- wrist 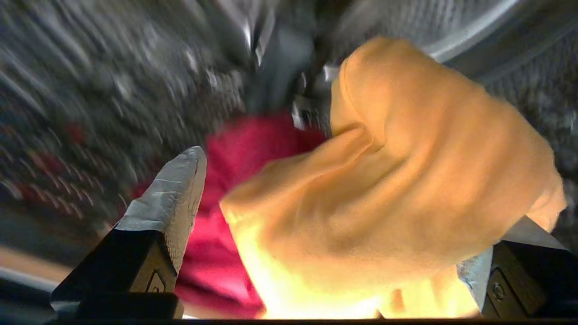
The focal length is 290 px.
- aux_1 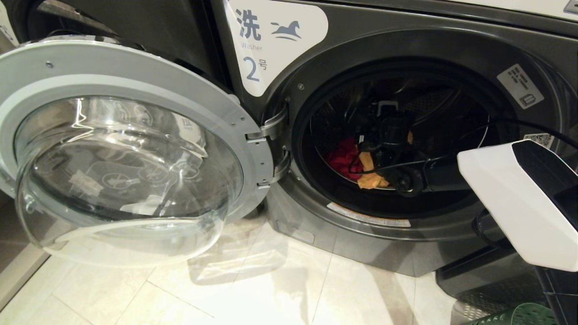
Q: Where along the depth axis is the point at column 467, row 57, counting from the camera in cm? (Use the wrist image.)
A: The depth is 40.7 centimetres.
